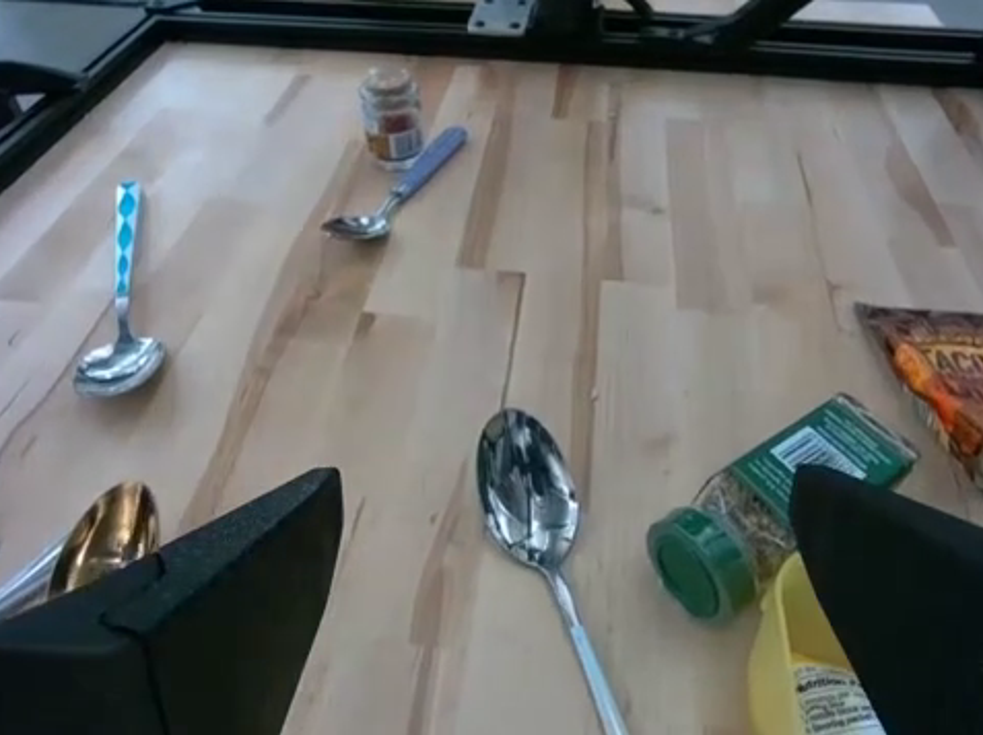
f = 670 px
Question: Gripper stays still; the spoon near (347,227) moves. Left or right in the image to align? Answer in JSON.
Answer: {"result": "right"}

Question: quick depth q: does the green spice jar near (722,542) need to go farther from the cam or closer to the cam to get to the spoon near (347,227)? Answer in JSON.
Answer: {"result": "farther"}

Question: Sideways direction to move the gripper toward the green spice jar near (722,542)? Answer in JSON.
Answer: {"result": "right"}

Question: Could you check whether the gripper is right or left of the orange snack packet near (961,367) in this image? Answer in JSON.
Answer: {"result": "left"}

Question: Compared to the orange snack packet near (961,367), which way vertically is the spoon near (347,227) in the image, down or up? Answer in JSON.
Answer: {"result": "up"}

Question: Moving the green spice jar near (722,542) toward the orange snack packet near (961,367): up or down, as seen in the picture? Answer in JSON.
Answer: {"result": "up"}

